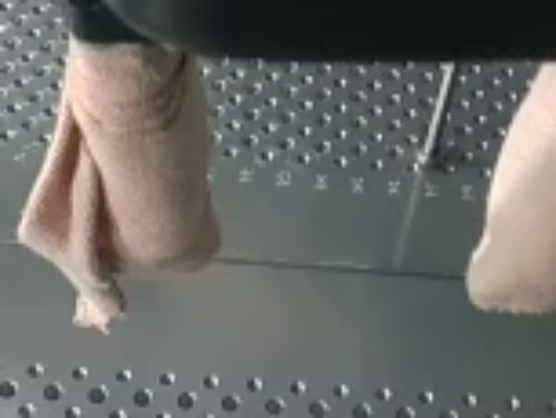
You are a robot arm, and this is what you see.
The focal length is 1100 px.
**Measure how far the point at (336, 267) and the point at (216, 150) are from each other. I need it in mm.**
96 millimeters

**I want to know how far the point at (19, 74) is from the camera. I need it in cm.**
61.9 centimeters

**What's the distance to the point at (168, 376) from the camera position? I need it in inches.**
20.1 inches

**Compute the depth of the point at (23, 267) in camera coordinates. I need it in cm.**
54.0 centimeters

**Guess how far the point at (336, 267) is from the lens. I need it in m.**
0.554 meters

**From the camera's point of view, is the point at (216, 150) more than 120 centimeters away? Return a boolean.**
false

